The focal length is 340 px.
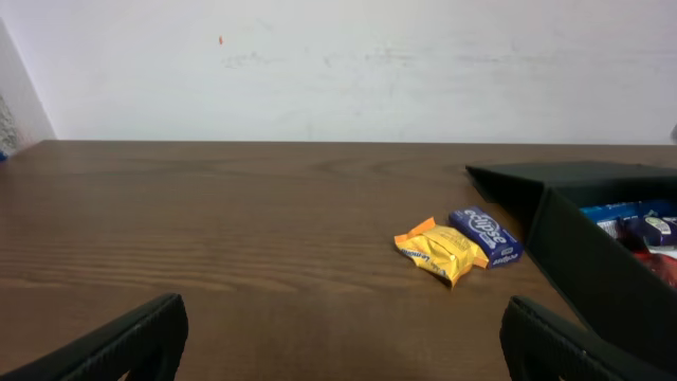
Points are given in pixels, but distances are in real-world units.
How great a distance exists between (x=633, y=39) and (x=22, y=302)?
83.3 centimetres

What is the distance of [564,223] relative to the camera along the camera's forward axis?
31.6 cm

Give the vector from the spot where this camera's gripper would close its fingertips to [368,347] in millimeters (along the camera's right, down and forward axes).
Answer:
(23, 90, 175)

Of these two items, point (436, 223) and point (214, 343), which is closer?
point (214, 343)

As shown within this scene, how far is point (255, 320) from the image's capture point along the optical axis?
291mm

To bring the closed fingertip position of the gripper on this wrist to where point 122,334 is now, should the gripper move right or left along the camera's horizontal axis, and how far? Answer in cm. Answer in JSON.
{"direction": "left", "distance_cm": 4.4}

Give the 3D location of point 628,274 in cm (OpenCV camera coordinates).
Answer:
(20.4, 5.9, 24.1)

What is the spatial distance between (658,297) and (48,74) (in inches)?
32.51

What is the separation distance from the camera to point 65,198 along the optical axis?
455 mm

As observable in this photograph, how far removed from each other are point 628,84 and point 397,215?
1.538ft

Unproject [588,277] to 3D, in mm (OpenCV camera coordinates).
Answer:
(208, 73, 286)

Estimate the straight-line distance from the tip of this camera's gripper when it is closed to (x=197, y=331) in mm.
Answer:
234

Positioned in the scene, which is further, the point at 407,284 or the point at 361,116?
the point at 361,116

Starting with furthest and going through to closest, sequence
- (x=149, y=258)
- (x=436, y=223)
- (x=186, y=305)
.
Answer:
(x=436, y=223) → (x=149, y=258) → (x=186, y=305)

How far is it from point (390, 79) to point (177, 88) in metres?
0.358

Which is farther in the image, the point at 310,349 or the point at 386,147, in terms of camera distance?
the point at 386,147

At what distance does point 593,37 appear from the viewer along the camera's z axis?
0.521 m

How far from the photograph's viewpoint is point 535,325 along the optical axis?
79 mm

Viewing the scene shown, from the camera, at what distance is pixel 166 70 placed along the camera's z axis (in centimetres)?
56.1

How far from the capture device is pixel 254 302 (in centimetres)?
30.8

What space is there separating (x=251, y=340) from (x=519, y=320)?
238mm

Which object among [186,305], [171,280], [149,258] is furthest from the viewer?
[149,258]

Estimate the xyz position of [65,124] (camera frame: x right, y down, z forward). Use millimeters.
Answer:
(-504, -122, 619)

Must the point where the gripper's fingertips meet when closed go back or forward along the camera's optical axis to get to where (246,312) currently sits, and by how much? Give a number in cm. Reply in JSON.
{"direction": "forward", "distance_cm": 20.2}

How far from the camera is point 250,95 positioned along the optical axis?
0.579m

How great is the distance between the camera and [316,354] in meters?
0.264

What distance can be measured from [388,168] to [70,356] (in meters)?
0.487
